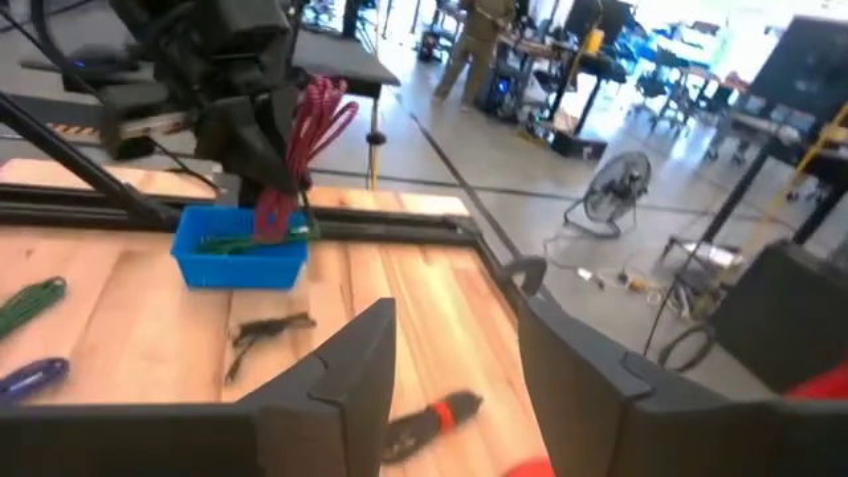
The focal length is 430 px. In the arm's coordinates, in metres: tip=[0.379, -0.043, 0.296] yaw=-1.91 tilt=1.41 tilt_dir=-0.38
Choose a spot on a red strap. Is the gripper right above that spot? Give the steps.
Red strap: pixel (443, 410)
Spot straight below the gripper: below the image
Offset right in the image ≈ 0.080 m
Offset up in the image ≈ 0.204 m
Image right, in the arm's axes = (cos(yaw), sin(yaw)) = (cos(-1.91), sin(-1.91)) = (-0.333, -0.943)
Image up, in the arm's axes = (-sin(yaw), cos(yaw)) = (0.943, -0.333)
Move = offset right × image right + offset up × image up = 0.080 × (-0.333, -0.943) + 0.204 × (0.943, -0.333) = (0.166, -0.143) m
Target = tip + move = (0.379, -0.043) + (0.166, -0.143) = (0.545, -0.186) m
Distance to move = √(0.166² + (-0.143)²) = 0.219 m
Lined up (within 0.02 m)? 0.219 ≥ 0.02, so no
